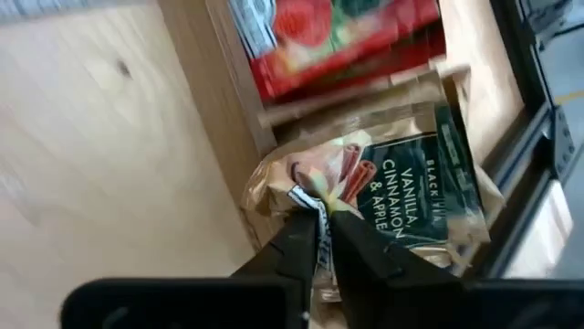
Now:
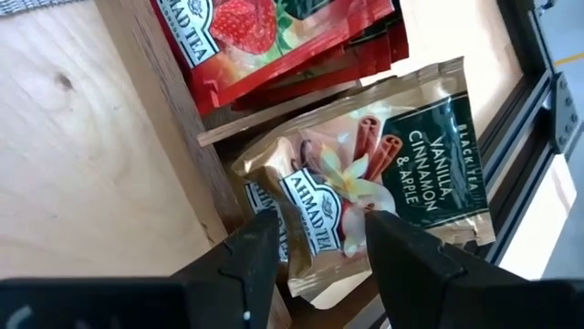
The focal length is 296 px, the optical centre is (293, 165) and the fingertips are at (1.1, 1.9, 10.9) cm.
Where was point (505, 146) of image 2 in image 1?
[509, 168]
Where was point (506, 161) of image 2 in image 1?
[510, 182]
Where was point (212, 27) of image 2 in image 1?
[274, 25]
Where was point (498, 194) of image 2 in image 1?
[500, 216]
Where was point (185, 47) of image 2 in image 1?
[248, 41]
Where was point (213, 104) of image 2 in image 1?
[268, 92]
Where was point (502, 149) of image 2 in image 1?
[506, 170]
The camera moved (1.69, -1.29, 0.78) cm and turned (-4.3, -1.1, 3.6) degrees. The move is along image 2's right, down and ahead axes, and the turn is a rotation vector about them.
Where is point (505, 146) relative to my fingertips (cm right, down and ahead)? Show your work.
In image 1: (509, 168)
Lens distortion: small
With the camera's turn undone = (509, 168) rotated by (4.3, 1.1, -3.6) degrees = (518, 132)
Parallax in y = 132 - 146 = -14 px
Pixels from centre = 132 - 165 = -33 px
Depth = (focal length * move down - pixels from centre * move ahead) / parallax = (296 * (-1.29) - (-33) * 0.78) / (-14) = (-381.84 - (-25.74)) / (-14) = -356.1 / (-14) = 25.4 cm
Right of the camera ~ 18.5 cm
Down from the camera ~ -1.6 cm
Offset = (right, down, depth) - fingertips = (18.5, -1.6, 25.4) - (1.1, 1.9, 10.9) = (17.4, -3.5, 14.5) cm
Is that point where the fingertips would close? no
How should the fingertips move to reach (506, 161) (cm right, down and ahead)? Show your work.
In image 1: (510, 182)
Lens distortion: small
With the camera's turn undone = (510, 182) rotated by (4.3, 1.1, -3.6) degrees = (519, 146)
Parallax in y = 146 - 161 = -15 px
Pixels from centre = 146 - 165 = -19 px
Depth = (focal length * move down - pixels from centre * move ahead) / parallax = (296 * (-1.29) - (-19) * 0.78) / (-15) = (-381.84 - (-14.82)) / (-15) = -367.02 / (-15) = 24.5 cm
Right of the camera ~ 17.9 cm
Down from the camera ~ -0.3 cm
Offset = (right, down, depth) - fingertips = (17.9, -0.3, 24.5) - (1.1, 1.9, 10.9) = (16.8, -2.2, 13.6) cm
Is that point where the fingertips would close? no
